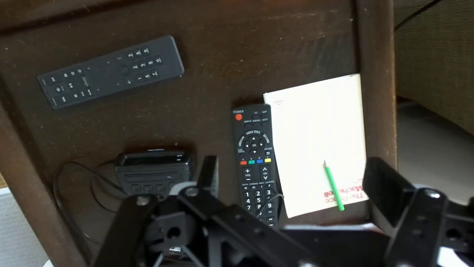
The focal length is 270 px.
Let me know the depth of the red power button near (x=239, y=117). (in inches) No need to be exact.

13

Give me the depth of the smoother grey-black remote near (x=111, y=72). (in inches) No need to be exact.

13

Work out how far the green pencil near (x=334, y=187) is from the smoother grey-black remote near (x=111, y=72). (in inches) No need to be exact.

13

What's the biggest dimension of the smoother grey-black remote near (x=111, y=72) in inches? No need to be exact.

7

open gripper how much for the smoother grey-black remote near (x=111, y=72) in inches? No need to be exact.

2

